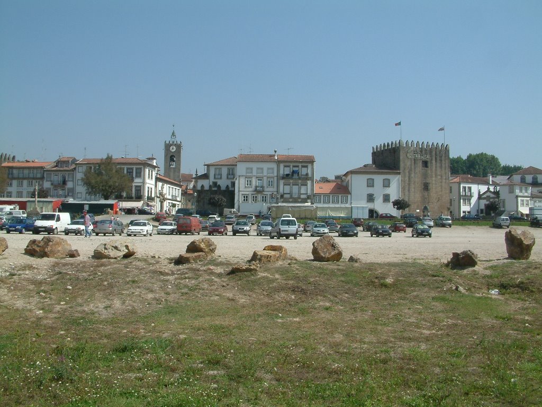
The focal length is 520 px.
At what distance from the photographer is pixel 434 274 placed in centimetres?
1798

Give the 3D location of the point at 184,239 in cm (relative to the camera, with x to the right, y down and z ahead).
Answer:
(-694, 288, 4219)

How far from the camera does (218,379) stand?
25.9 feet

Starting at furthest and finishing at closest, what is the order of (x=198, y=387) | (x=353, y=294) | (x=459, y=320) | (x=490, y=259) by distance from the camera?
(x=490, y=259)
(x=353, y=294)
(x=459, y=320)
(x=198, y=387)

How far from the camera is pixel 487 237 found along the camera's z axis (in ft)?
165

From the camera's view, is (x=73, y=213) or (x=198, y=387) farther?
(x=73, y=213)

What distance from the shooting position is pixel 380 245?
3584 centimetres

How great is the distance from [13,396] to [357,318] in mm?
7947

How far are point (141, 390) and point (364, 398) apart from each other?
3.13 m

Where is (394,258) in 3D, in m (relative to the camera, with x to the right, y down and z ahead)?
(5.89, 2.64, 24.95)

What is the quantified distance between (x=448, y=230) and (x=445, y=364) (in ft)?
206

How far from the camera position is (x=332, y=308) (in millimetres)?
13969

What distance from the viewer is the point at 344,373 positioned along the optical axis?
8.20 metres

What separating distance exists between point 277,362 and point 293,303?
5.84 m

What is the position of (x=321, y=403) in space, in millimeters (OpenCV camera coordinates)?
(673, 2680, 7035)

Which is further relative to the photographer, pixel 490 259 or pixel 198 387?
pixel 490 259

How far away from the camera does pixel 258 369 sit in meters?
8.36

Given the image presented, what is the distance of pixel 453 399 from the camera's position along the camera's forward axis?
7098mm

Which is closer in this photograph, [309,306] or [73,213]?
[309,306]

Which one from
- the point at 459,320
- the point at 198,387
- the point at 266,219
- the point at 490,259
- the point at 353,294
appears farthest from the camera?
the point at 266,219

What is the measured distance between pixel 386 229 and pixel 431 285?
1405 inches

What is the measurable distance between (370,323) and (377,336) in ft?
4.37

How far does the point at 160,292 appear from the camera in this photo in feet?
50.5
